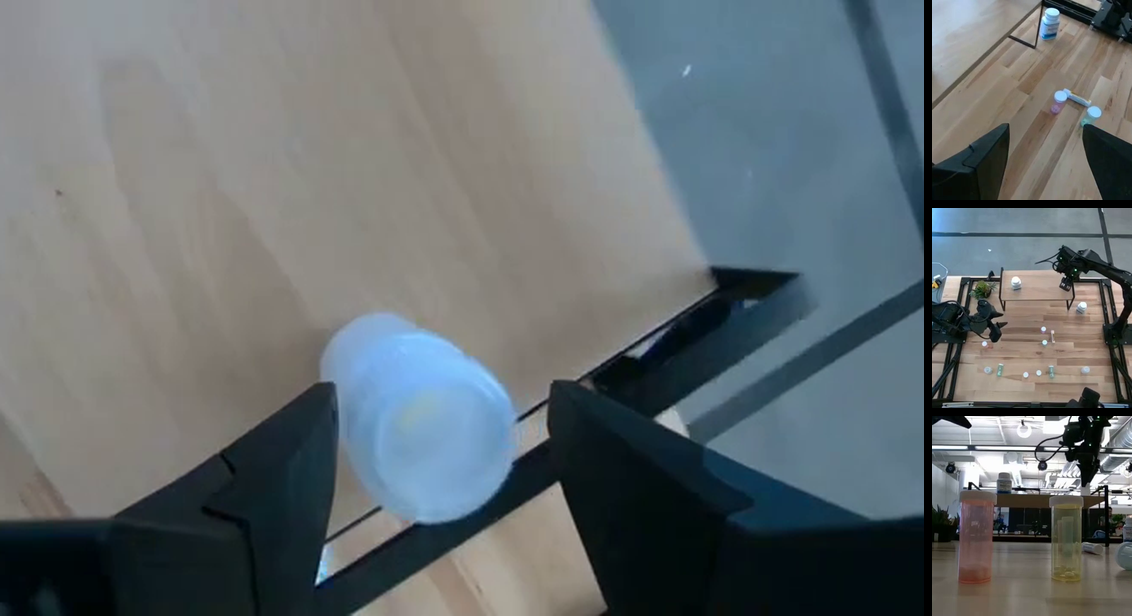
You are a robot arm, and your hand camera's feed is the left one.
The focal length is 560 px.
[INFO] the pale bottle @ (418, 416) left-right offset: 0.3 inches to the left
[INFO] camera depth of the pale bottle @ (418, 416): 3.9 inches
